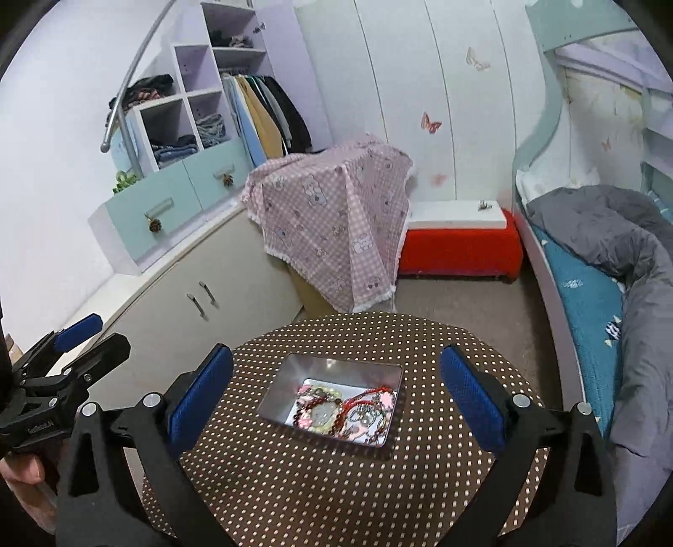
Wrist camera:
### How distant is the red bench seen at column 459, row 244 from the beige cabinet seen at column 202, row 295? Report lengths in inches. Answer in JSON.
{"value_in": 48.2}

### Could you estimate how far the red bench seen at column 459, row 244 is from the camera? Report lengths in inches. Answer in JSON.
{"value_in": 49.5}

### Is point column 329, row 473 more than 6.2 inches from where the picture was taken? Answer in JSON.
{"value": true}

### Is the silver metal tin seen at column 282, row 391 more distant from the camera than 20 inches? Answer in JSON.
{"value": false}

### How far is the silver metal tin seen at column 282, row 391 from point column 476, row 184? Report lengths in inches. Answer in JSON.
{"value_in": 61.0}

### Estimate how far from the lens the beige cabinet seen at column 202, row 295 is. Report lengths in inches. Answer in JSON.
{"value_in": 33.8}

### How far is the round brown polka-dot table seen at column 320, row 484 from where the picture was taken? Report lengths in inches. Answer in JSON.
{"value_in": 8.5}

